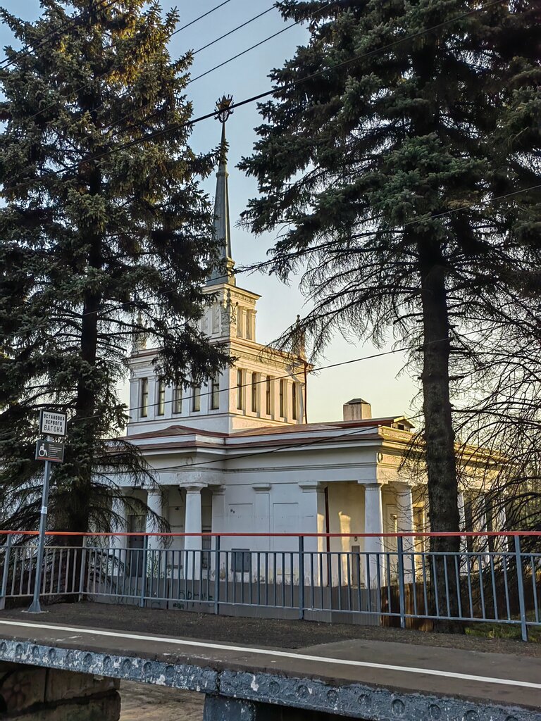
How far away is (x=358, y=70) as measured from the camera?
13102mm

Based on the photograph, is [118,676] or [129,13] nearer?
[118,676]

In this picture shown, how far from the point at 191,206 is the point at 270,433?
1629 cm

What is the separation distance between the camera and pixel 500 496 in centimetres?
1316

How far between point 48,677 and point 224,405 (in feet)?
92.6

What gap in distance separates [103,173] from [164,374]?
5.37m

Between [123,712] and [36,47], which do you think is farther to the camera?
[36,47]

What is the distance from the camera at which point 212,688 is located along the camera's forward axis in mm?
5824

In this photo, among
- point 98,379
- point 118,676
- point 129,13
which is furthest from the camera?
point 129,13

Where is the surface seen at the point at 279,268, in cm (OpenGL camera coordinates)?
(19, 194, -1404)

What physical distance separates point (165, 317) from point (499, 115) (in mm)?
9107

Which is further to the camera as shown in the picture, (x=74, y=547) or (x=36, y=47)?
(x=36, y=47)

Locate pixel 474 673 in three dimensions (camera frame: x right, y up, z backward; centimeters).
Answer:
(173, -265, -562)

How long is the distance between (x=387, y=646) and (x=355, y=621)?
38.8ft

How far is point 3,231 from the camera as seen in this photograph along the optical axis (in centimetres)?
1559

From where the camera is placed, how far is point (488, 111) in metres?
13.4

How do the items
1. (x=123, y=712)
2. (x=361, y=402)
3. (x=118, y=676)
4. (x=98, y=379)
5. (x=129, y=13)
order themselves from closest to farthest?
(x=118, y=676), (x=123, y=712), (x=98, y=379), (x=129, y=13), (x=361, y=402)

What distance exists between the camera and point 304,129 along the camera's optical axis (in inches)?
566

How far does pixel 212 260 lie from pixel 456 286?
7.09 meters

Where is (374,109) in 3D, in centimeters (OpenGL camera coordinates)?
(195, 472, -1248)

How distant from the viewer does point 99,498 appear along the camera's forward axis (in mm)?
15523

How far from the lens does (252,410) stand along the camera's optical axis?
131 ft

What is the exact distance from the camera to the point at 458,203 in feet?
35.2
